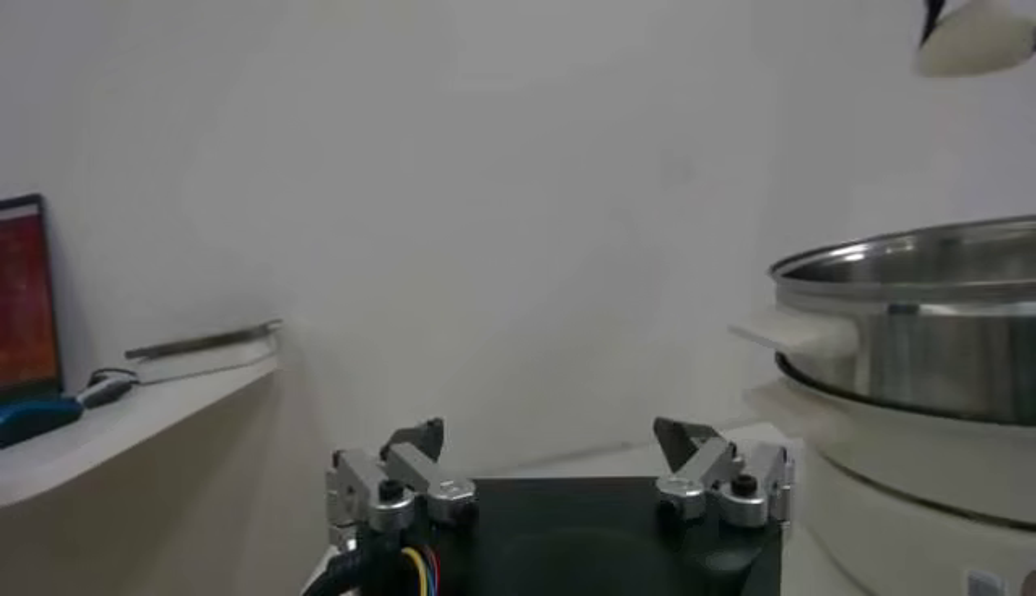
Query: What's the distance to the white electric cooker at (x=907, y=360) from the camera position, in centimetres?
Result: about 28.4cm
